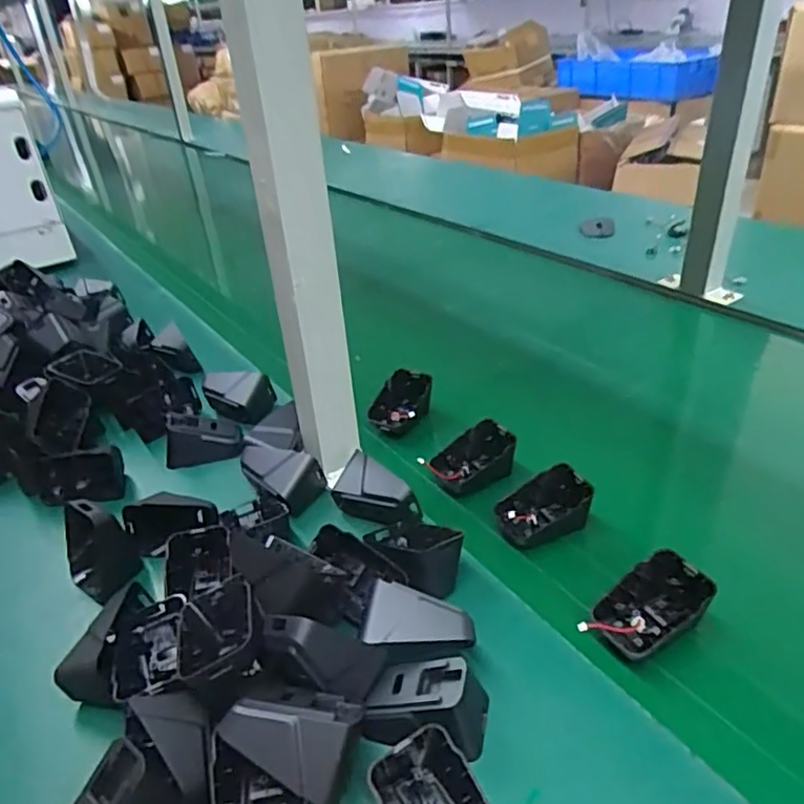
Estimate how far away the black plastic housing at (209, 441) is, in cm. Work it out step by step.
Edges: (166, 441), (243, 441)
Real span ≈ 7.3 cm
Span in the image = 243 − 166 = 77 px
Focal length ≈ 630 px
Distance from the camera = focal length × real span ÷ span in the image = 630 × 7.3 ÷ 77 = 59.7 cm
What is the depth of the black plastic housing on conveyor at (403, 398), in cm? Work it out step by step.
Edges: (425, 373), (386, 435)
Real span ≈ 7.5 cm
Span in the image = √((425 − 386)² + (435 − 373)²) = 73 px
Distance from the camera = focal length × real span ÷ span in the image = 630 × 7.5 ÷ 73 = 64.7 cm
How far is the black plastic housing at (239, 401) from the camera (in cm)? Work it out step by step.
Edges: (205, 397), (276, 397)
Real span ≈ 7.3 cm
Span in the image = 276 − 205 = 71 px
Distance from the camera = focal length × real span ÷ span in the image = 630 × 7.3 ÷ 71 = 64.8 cm
